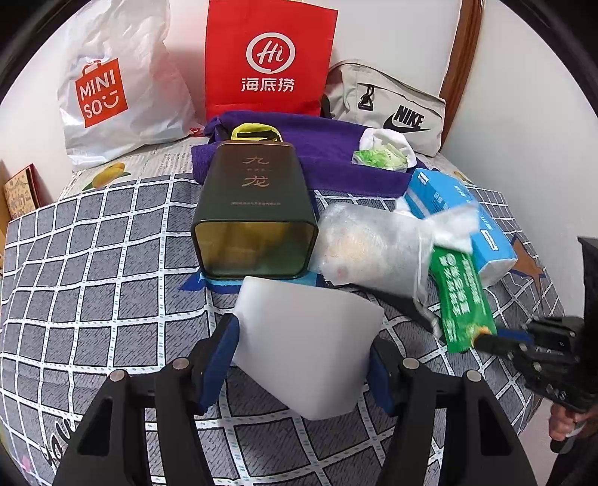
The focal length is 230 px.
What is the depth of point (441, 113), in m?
0.427
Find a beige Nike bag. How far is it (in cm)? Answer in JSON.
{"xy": [388, 108], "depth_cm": 38.2}
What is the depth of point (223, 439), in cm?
9.5
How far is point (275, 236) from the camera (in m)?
0.144
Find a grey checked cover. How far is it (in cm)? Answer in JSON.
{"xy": [111, 283], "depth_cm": 14.9}
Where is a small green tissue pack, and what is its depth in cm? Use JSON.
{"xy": [378, 157], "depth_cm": 29.1}
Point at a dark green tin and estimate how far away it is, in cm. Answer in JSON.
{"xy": [254, 209], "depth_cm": 13.7}
